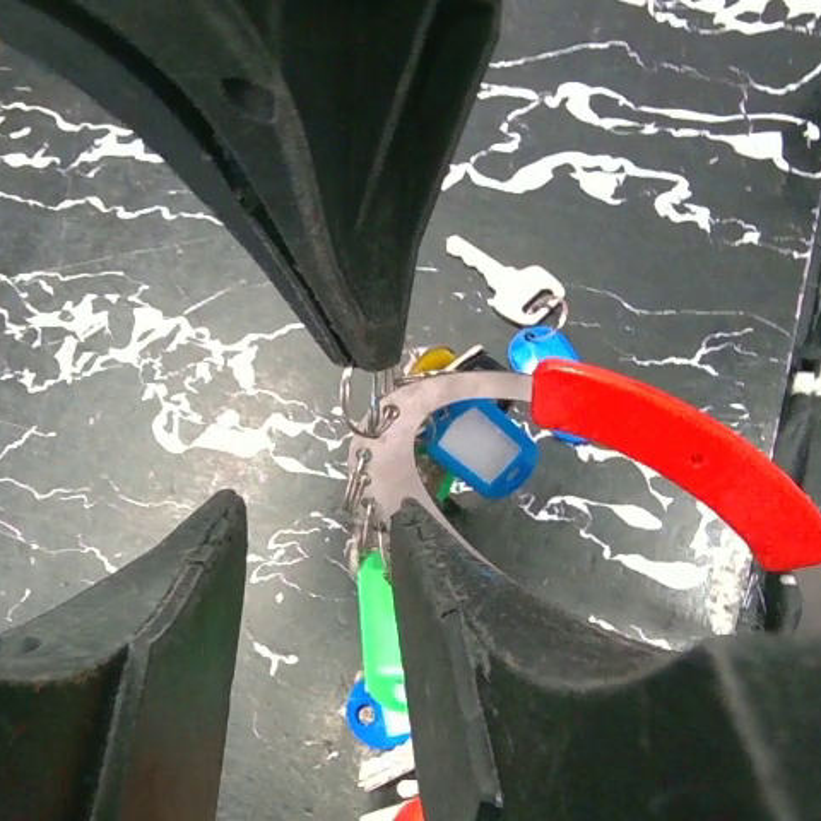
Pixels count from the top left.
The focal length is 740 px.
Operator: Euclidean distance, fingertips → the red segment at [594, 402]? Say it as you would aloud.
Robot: seven centimetres
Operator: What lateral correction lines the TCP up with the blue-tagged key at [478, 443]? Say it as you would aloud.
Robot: right four centimetres
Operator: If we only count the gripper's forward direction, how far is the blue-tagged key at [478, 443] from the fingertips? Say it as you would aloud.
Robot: four centimetres
